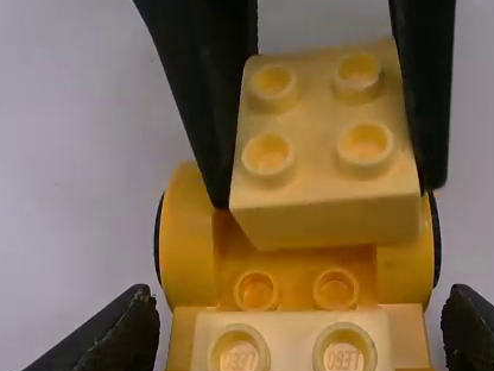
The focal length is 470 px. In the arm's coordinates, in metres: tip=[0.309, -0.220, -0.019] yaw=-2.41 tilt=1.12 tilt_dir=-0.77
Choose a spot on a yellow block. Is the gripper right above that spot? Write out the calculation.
Yellow block: at (323, 169)
Going straight down, the gripper lands at: (295, 313)
Error right in the picture ≈ 0.010 m
Error up in the picture ≈ 0.015 m
Picture right, in the arm's axes = (cos(yaw), sin(yaw)) = (cos(-2.41), sin(-2.41)) = (-0.744, -0.668)
Picture up, in the arm's axes = (-sin(yaw), cos(yaw)) = (0.668, -0.744)
Move = error right · picture right + error up · picture up = 0.010 · (-0.744, -0.668) + 0.015 · (0.668, -0.744) = (0.003, -0.018) m
New position = tip + move = (0.309, -0.220) + (0.003, -0.018) = (0.312, -0.238) m
Distance to move = √(0.003² + (-0.018)²) = 0.018 m
Lined up (within 0.02 m)? 0.018 < 0.02, so yes
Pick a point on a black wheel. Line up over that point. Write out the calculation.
Black wheel: at (437, 236)
Going straight down, the gripper lands at: (295, 313)
Error right in the picture ≈ 0.030 m
Error up in the picture ≈ 0.012 m
Picture right, in the arm's axes = (cos(yaw), sin(yaw)) = (cos(-2.41), sin(-2.41)) = (-0.744, -0.668)
Picture up, in the arm's axes = (-sin(yaw), cos(yaw)) = (0.668, -0.744)
Move = error right · picture right + error up · picture up = 0.030 · (-0.744, -0.668) + 0.012 · (0.668, -0.744) = (-0.014, -0.029) m
New position = tip + move = (0.309, -0.220) + (-0.014, -0.029) = (0.295, -0.249) m
Distance to move = √((-0.014)² + (-0.029)²) = 0.032 m
Lined up before moving (within 0.02 m)? 0.032 ≥ 0.02, so no
